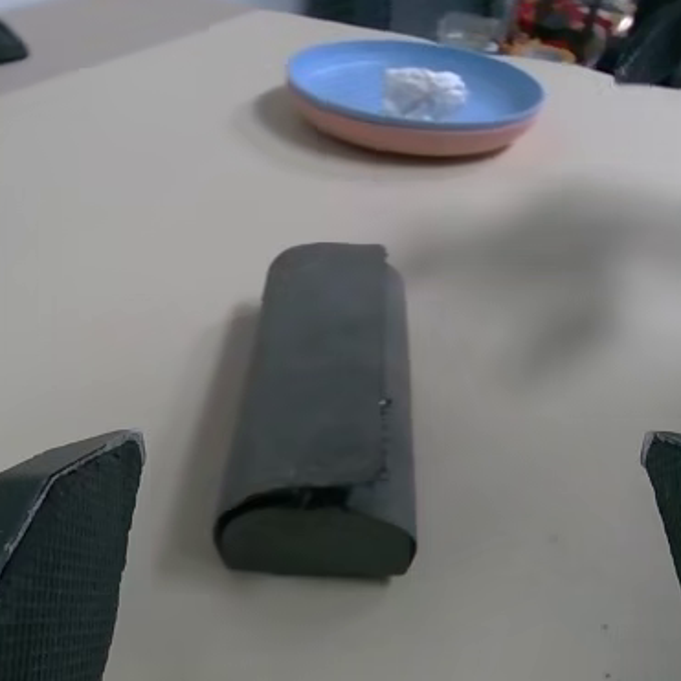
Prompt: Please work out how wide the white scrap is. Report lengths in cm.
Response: 3.3

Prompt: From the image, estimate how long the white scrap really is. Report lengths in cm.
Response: 5.8

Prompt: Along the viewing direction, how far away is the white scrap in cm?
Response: 49.4

